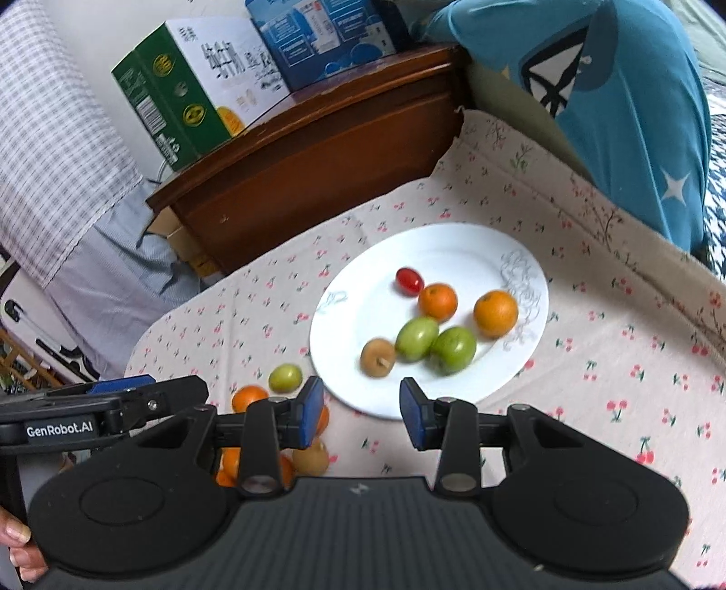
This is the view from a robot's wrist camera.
the spot at pixel (169, 140) camera distance:
37 cm
the spot at pixel (608, 187) observed depth:
17 cm
depth reading for the spot at pixel (512, 425):
8 cm
